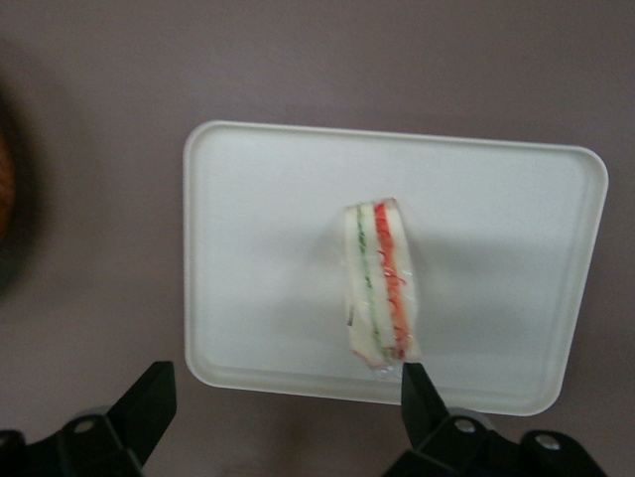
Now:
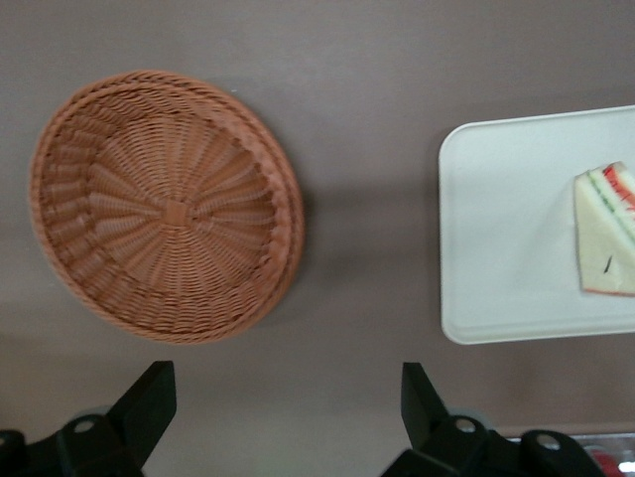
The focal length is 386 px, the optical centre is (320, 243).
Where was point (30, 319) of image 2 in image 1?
out of view
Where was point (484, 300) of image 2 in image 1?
[241, 337]
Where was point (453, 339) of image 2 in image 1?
[199, 377]
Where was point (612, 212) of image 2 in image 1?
[362, 253]
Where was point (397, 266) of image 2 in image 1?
[142, 278]
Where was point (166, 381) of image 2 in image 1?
on the gripper
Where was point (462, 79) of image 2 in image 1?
[220, 70]
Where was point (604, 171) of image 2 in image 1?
[376, 206]
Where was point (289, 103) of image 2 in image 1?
[23, 61]
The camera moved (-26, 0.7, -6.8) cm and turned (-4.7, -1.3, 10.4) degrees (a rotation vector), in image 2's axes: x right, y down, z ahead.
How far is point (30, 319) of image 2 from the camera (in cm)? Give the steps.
In image 1: out of view, so can't triangulate
Depth by eye: about 51.1 cm
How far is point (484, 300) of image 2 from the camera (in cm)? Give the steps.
In image 1: (241, 337)
Lens distortion: small
Without the rotation = (241, 337) rotated by (4.7, 1.3, -10.4) degrees = (266, 315)
Disparity in x = 266 - 484 = -218 px
Pixels from centre = 266 - 320 = -54 px
Depth = (focal length * move right - pixels from centre * move ahead) / disparity = (386 * (-26) - (-54) * (-6.8)) / (-218) = (-10036 - 367.2) / (-218) = -10403.2 / (-218) = 47.7 cm
